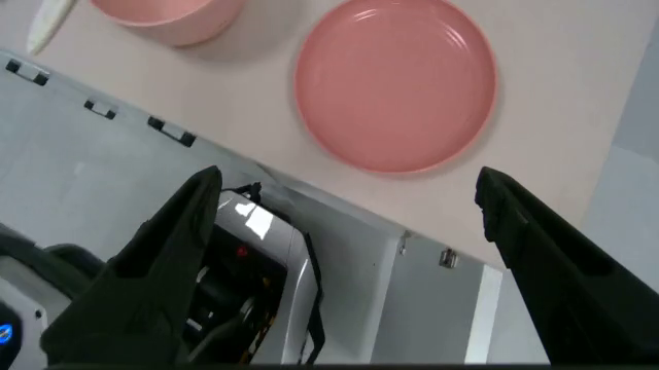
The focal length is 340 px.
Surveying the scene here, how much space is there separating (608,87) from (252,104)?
31.2 centimetres

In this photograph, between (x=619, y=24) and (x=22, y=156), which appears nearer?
(x=619, y=24)

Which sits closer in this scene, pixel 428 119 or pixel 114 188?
pixel 428 119

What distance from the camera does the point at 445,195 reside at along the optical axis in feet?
0.93

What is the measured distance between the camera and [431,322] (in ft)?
1.27

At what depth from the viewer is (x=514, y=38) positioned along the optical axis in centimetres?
30.3

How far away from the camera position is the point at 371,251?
1.01 metres

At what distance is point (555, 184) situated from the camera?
0.28 meters

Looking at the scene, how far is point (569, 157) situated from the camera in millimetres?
280

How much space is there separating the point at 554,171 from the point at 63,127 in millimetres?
1498

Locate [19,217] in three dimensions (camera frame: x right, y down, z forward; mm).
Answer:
(-1133, 122, 1233)

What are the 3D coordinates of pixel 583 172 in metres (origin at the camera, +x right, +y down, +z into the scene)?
(0.213, -0.010, 0.278)

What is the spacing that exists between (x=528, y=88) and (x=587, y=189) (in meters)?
0.10

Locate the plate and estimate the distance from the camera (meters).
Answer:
[396,82], 0.304 meters

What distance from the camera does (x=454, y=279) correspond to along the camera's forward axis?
0.34 meters

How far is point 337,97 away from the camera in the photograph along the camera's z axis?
1.012ft

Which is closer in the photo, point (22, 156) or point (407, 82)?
point (407, 82)

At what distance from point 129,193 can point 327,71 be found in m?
1.10
